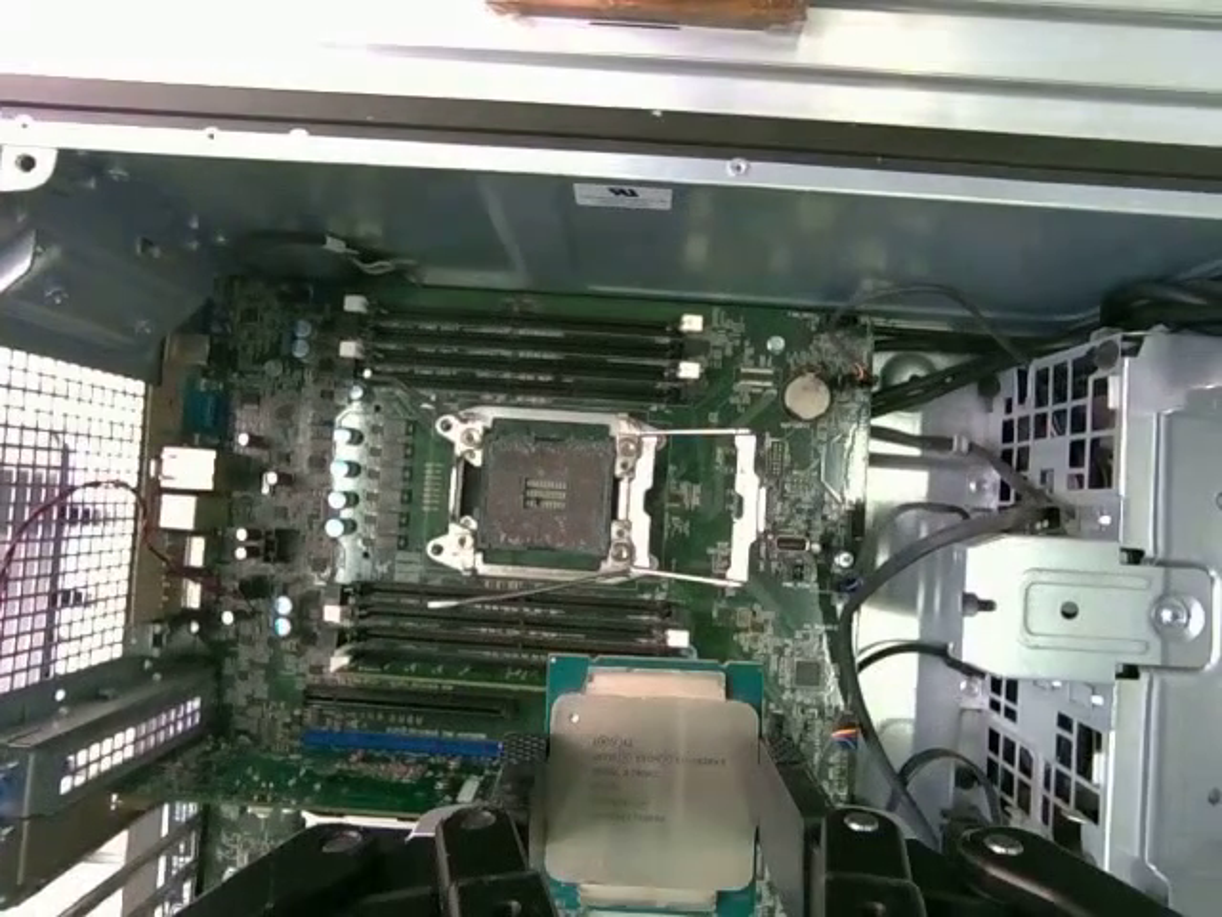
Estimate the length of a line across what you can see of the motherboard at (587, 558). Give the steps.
Actual size ≈ 28.9 cm
Endpoints: (187, 534), (850, 575)
Size in pixels = √((850 - 187)² + (575 - 534)²) = 664 px
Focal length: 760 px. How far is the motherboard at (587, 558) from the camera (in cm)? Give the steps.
Distance = focal length · actual size / size in pixels = 760 · 28.9 / 664 = 33.1 cm
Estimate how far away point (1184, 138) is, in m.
0.365
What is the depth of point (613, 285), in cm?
33.2
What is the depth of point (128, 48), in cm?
37.5
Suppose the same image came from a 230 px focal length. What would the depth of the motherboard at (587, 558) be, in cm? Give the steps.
Distance = focal length · actual size / size in pixels = 230 · 28.9 / 664 = 10.0 cm
